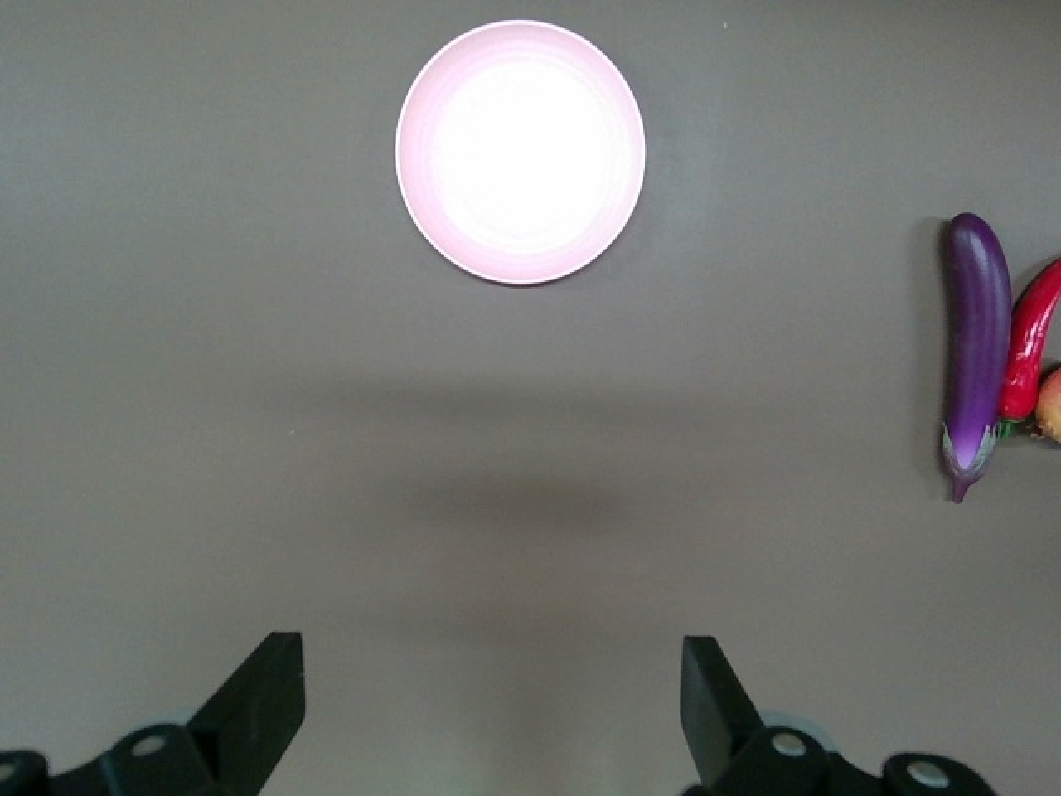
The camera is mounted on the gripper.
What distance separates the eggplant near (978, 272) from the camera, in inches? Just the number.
20.1
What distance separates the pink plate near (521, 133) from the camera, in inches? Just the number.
20.3
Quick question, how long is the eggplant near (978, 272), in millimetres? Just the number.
221
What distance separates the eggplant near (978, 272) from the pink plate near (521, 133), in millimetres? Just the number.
384
